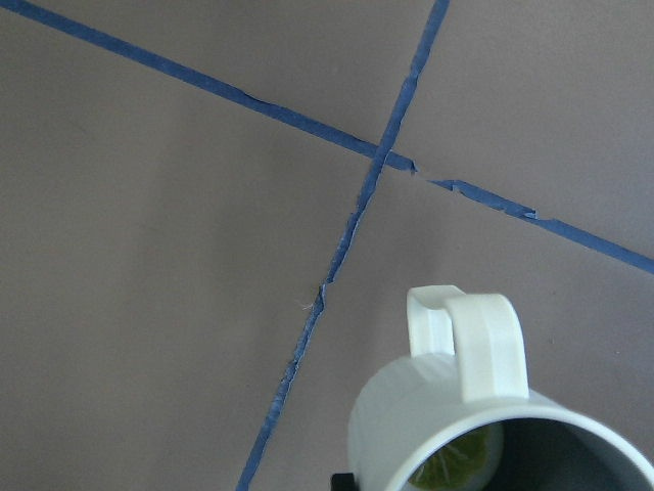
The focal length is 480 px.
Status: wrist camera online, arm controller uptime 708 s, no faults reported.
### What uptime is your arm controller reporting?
My arm controller reports an uptime of 708 s.

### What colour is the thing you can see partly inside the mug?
It is yellowish-green.

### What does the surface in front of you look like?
It is a plain greyish-brown surface marked with crossing blue strips.

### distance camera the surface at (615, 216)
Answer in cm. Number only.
35.7

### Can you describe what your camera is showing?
A white mug with a handle is close to the camera at the lower right, with something yellowish-green inside it, above a greyish-brown surface crossed by worn blue strips.

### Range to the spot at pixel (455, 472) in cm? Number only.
20.7

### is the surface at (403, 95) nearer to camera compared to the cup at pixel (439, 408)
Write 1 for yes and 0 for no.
0

